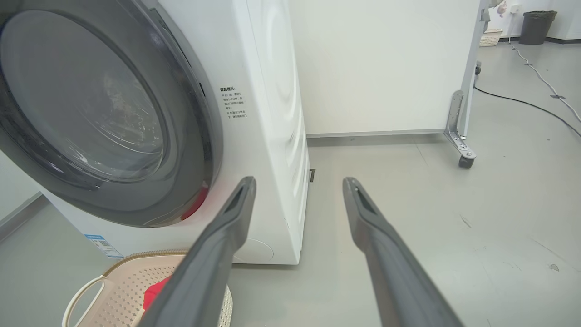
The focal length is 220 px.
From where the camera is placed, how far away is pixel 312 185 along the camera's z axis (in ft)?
2.66

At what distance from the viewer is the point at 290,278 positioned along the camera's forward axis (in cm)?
53.7

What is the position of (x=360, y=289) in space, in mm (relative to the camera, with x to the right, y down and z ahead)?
(158, 282, 493)

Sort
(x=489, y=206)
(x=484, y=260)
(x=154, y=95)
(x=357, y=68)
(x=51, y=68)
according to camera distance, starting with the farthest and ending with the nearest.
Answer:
(x=357, y=68), (x=489, y=206), (x=484, y=260), (x=51, y=68), (x=154, y=95)

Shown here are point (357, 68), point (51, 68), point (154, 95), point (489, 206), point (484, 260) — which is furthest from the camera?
point (357, 68)

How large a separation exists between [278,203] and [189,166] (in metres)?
0.17

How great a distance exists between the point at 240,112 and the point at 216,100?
3.5 centimetres

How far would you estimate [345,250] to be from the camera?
0.58m

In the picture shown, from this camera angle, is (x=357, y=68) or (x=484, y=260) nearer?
(x=484, y=260)

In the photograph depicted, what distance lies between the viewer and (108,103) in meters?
0.38

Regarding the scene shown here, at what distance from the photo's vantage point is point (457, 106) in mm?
798

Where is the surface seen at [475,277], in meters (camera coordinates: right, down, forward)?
(0.408, 0.253, 0.476)

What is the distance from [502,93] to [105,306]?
188.3cm

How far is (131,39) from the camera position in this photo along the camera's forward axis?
25.5 centimetres

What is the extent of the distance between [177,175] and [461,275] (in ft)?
2.04

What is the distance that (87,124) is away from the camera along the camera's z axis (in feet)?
1.36

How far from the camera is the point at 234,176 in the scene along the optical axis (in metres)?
0.39

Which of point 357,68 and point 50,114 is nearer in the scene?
point 50,114

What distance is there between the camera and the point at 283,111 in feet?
1.48

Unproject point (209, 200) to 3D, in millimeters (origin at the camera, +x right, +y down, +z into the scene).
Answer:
(-152, 72, 428)

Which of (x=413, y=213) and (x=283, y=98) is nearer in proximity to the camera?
(x=283, y=98)

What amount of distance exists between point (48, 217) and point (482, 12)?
1732mm

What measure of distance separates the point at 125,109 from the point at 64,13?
14.9 centimetres
